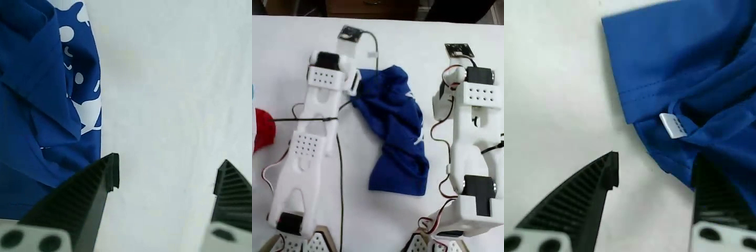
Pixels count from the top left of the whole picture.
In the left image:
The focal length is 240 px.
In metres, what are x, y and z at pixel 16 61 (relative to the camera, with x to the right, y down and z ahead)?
(-0.065, -0.038, 0.143)

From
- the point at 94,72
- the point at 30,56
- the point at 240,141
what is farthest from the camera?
the point at 240,141

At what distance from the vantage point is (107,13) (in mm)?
176

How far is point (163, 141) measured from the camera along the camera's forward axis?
0.21 m

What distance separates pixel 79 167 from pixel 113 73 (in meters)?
0.08

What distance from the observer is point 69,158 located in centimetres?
18.9

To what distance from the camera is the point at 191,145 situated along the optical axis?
20.9cm

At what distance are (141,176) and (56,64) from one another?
0.421 feet

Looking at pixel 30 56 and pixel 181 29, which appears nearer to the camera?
pixel 30 56

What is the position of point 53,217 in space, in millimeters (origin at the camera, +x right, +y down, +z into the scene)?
(-26, 32, 85)

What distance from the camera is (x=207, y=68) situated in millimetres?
187

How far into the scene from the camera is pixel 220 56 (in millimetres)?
184

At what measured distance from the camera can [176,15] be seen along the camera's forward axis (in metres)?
0.17

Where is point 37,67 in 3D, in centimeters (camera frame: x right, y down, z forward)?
(-5.3, -3.4, 14.3)

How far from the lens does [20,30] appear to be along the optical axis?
0.496 feet

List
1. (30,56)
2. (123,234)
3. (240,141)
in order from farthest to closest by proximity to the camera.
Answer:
(123,234) → (240,141) → (30,56)

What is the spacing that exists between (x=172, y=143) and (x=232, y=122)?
54 millimetres

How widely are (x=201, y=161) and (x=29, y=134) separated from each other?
0.480 feet

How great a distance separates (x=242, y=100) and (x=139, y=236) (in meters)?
0.17

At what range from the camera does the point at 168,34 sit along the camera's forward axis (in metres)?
0.18

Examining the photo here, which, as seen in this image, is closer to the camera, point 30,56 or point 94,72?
point 30,56

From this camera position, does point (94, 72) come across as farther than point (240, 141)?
No

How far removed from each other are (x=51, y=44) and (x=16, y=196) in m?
0.15
